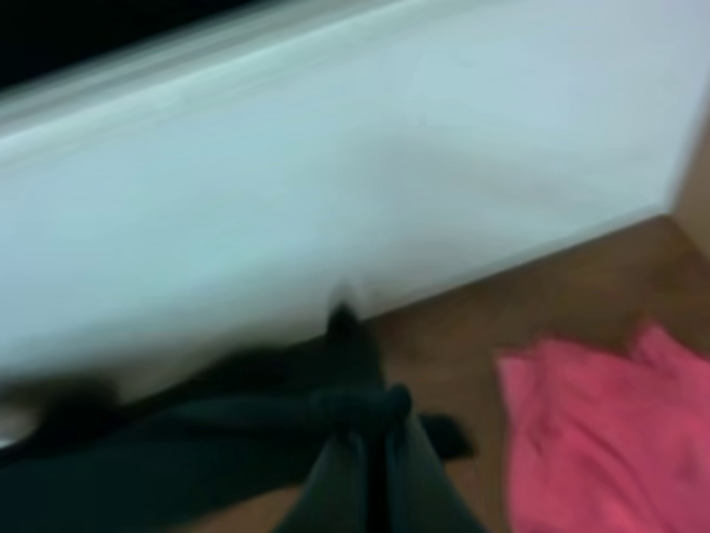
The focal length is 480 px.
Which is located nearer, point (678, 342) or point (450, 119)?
point (450, 119)

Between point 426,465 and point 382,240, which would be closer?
point 426,465

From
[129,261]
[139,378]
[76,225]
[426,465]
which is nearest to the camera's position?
[426,465]

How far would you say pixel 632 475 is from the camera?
17.45 inches

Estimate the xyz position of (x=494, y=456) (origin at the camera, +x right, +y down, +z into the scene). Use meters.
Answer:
(0.146, 0.198, 0.493)

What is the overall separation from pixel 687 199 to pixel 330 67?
18.43 inches

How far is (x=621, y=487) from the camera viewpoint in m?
0.44

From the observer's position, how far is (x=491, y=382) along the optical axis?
0.54 meters

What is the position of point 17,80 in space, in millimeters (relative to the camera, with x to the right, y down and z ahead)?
(-246, -135, 356)

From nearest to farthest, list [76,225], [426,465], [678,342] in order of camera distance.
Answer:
[426,465], [76,225], [678,342]

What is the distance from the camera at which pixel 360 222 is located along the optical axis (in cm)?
51.1

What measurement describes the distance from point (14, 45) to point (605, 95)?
51.0 centimetres

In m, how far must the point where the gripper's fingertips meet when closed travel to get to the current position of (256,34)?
0.34

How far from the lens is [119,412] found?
0.63 metres

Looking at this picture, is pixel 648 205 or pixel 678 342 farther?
pixel 648 205

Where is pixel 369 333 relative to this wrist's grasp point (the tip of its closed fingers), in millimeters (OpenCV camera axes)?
(15, 51, 520)

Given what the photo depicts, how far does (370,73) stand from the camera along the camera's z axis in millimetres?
387

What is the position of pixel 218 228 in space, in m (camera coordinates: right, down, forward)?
(-0.131, -0.036, 0.468)

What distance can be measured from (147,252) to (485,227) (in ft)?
1.22

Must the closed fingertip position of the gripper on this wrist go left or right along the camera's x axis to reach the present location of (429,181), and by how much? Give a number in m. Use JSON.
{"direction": "right", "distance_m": 0.074}

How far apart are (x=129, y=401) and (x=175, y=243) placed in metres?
0.29

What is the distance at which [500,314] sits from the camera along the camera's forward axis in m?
0.59

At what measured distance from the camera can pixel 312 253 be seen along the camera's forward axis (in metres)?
0.53

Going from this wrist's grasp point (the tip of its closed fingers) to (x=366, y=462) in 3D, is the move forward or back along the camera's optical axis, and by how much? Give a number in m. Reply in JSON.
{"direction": "back", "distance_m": 0.025}

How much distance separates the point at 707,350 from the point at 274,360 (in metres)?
0.50

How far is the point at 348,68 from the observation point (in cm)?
38.0

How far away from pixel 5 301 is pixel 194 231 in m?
0.19
